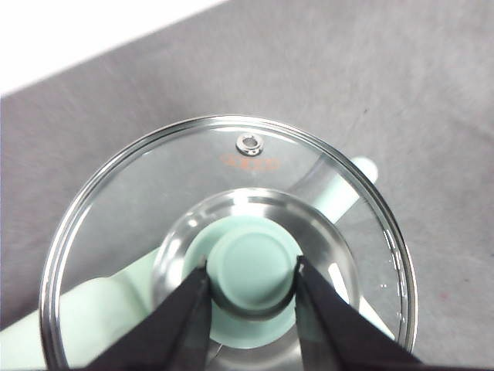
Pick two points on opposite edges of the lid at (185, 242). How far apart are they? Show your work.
True size ~ 15.8 cm
Edge pixels: (52, 242), (403, 242)
Apparent size = 403 - 52 = 351 px
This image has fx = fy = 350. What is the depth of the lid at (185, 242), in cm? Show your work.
Distance = focal length * true size / apparent size = 350 * 15.8 / 351 = 15.8 cm
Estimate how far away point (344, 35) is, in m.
0.563
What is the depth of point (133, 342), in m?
0.074
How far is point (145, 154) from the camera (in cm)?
17.1
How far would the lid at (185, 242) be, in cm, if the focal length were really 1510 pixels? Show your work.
Distance = focal length * true size / apparent size = 1510 * 15.8 / 351 = 68.0 cm
